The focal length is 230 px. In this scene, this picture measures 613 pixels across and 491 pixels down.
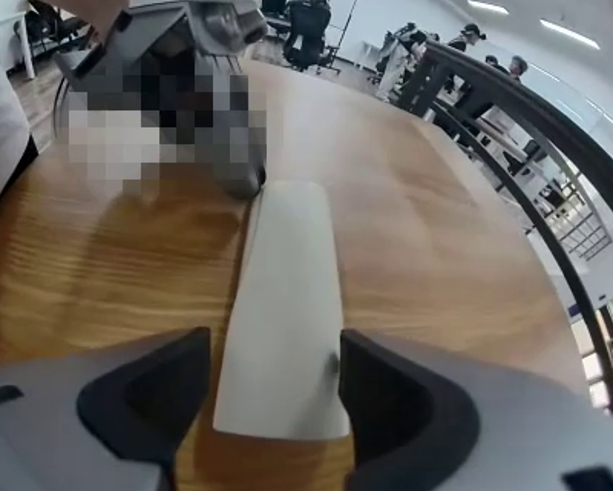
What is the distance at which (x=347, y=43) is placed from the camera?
3837mm

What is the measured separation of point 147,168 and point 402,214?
266 millimetres

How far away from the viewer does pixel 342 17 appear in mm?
3070

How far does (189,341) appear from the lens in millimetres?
79

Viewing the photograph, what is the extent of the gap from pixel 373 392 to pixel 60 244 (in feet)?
0.61

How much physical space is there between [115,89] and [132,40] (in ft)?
0.15

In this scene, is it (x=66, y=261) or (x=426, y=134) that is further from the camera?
(x=426, y=134)

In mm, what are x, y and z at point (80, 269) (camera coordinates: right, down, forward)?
(-134, 19, 99)

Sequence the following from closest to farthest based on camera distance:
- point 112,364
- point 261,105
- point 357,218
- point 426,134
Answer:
point 112,364, point 357,218, point 261,105, point 426,134

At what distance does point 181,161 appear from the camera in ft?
0.59

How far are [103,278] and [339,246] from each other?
0.17 metres

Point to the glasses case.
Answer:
[284, 278]

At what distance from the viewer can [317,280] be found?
0.407ft

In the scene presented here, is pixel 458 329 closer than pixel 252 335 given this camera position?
No

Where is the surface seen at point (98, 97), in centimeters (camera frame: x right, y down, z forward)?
(-13.8, -9.8, 9.7)

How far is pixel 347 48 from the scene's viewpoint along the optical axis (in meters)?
3.92

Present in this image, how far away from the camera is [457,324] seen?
195 millimetres

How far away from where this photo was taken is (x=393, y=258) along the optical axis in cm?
21.1
